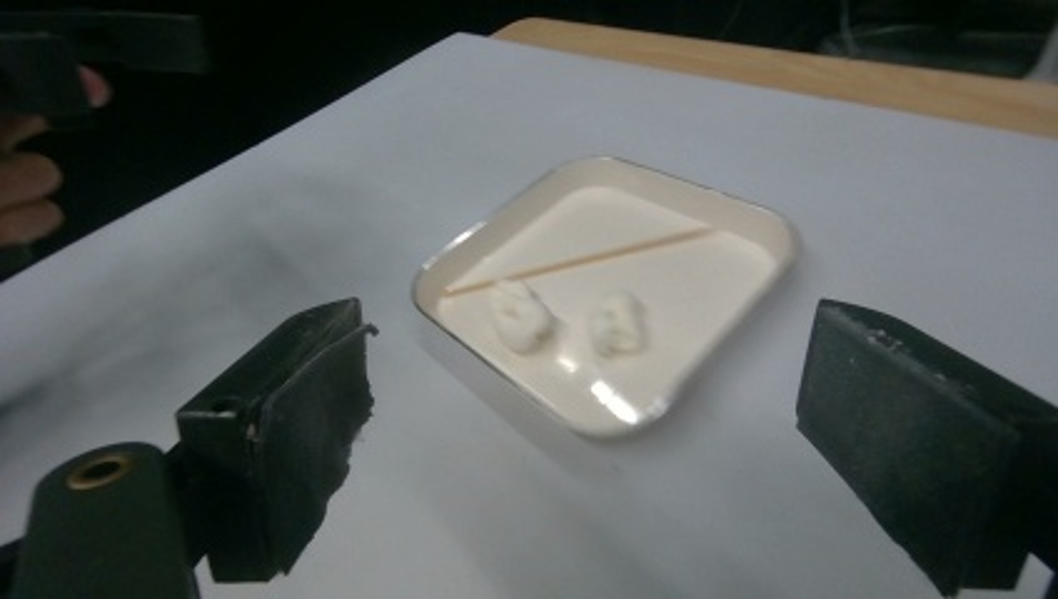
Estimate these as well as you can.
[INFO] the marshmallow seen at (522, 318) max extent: 3.7 cm
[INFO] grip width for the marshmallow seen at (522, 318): 2.4 cm
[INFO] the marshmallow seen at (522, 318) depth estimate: 26.2 cm
